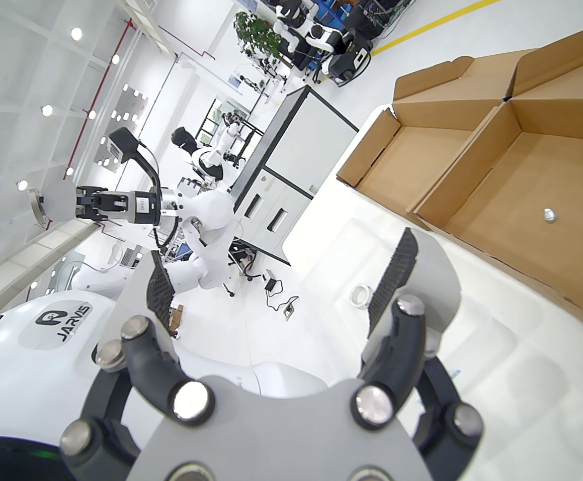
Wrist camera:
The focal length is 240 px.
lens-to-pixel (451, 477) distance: 5 centimeters
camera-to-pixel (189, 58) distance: 408 centimeters
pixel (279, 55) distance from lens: 320 centimeters
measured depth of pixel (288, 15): 230 centimeters
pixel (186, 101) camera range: 418 centimeters
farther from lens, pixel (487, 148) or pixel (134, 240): pixel (134, 240)
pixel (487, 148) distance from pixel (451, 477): 46 centimeters
